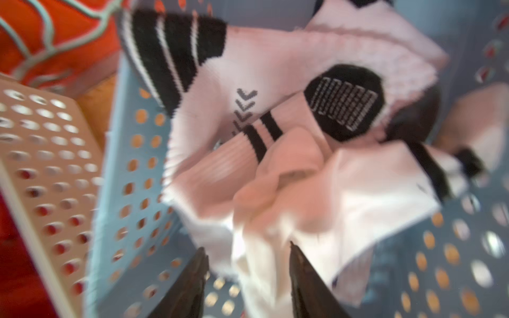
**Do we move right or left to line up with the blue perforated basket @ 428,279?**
right

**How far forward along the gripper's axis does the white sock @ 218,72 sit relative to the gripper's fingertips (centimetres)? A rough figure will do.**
approx. 4 cm

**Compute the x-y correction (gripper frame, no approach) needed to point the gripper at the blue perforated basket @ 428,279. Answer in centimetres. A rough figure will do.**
right by 11 cm; down by 3 cm

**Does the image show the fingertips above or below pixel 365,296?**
above

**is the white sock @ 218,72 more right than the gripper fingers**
no

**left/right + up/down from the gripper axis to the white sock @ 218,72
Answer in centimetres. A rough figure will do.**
left by 2 cm; up by 8 cm

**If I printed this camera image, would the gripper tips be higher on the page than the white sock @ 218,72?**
no

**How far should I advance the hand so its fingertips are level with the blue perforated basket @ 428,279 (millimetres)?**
approx. 6 mm

